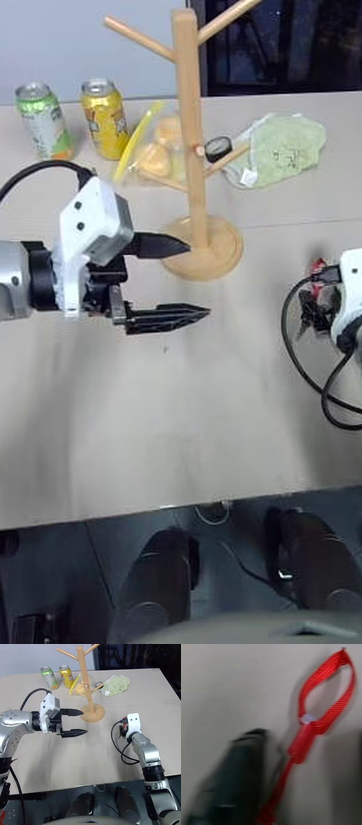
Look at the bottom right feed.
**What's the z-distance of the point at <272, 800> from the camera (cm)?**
9.0 centimeters.

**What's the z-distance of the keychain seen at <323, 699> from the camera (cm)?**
11.4 centimeters.

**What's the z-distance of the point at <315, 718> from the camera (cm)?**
10.6 centimeters.

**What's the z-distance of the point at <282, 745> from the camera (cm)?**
10.3 centimeters.

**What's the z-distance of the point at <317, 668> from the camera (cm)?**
11.7 centimeters.

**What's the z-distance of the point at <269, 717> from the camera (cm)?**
11.2 centimeters.

